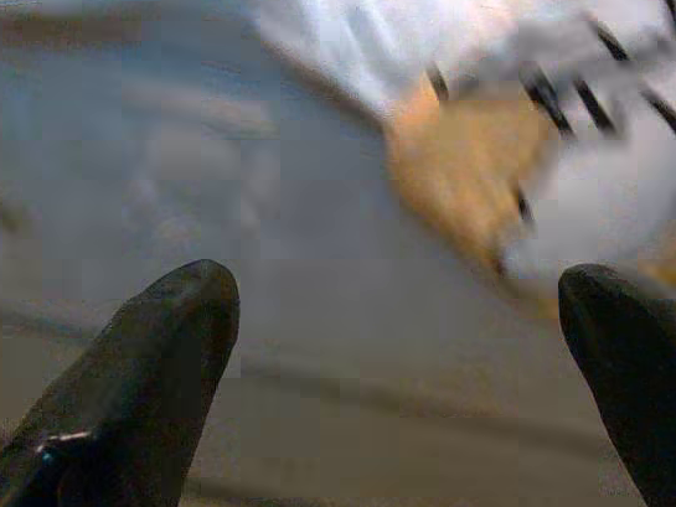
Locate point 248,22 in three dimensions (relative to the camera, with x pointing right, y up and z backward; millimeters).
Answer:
(-48, 124, -269)

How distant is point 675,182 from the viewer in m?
0.26

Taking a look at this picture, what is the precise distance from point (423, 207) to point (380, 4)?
4.45 inches

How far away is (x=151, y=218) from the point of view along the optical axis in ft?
1.15

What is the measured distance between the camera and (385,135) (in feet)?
0.93

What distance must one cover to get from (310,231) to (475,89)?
0.451ft

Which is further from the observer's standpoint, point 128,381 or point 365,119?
point 365,119

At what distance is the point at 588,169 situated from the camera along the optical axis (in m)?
0.27

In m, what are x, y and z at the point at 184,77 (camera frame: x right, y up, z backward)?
(-0.089, 0.102, -0.293)

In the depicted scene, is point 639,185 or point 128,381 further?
point 639,185

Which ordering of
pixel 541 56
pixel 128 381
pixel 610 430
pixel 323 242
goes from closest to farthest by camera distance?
pixel 128 381 < pixel 610 430 < pixel 541 56 < pixel 323 242

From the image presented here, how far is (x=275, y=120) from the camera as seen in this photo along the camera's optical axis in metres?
0.30

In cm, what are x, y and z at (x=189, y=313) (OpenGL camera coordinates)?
(-2.2, -0.9, -7.8)

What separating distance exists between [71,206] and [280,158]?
0.16 meters

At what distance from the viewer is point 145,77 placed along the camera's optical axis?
295 millimetres

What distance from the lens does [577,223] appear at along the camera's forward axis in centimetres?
27.4

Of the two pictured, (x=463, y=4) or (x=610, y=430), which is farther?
(x=463, y=4)

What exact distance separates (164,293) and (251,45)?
0.23 metres

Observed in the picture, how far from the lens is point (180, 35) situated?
280mm

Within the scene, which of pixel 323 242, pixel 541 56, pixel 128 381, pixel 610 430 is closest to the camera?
pixel 128 381

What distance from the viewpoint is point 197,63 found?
28.8 centimetres

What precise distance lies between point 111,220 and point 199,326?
12.17 inches

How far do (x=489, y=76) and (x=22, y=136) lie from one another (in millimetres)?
290
